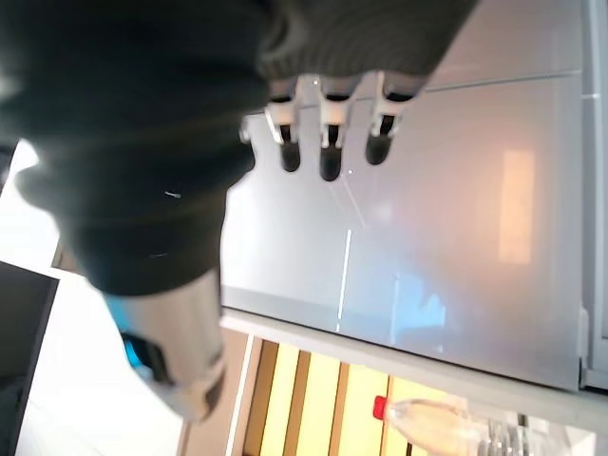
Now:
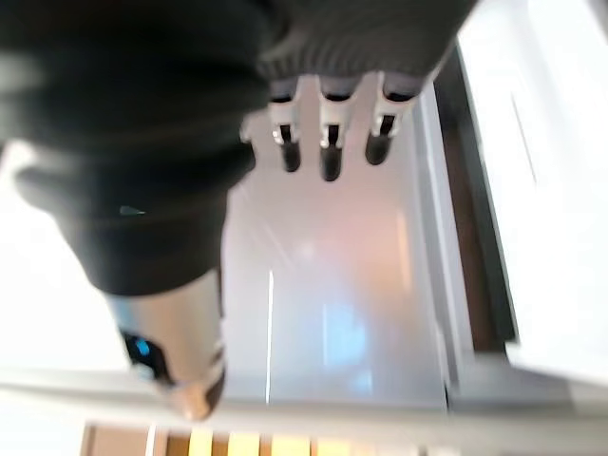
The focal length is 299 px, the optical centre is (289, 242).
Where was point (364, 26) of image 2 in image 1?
on the gripper
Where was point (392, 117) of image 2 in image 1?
on the gripper
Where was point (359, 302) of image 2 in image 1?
[486, 265]
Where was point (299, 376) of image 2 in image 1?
[407, 327]
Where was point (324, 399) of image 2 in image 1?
[432, 353]
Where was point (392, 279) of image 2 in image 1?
[532, 245]
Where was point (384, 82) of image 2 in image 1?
on the gripper
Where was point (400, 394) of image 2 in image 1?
[522, 364]
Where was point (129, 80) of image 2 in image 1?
on the gripper
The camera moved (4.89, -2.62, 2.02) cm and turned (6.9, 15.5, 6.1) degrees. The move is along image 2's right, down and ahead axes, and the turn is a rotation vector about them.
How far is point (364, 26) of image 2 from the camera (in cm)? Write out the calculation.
Match in image 1: it moves with the camera, so can't triangulate
Depth ≈ 6.7 cm
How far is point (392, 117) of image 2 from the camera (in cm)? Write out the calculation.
Match in image 1: it moves with the camera, so can't triangulate
Depth ≈ 14.9 cm
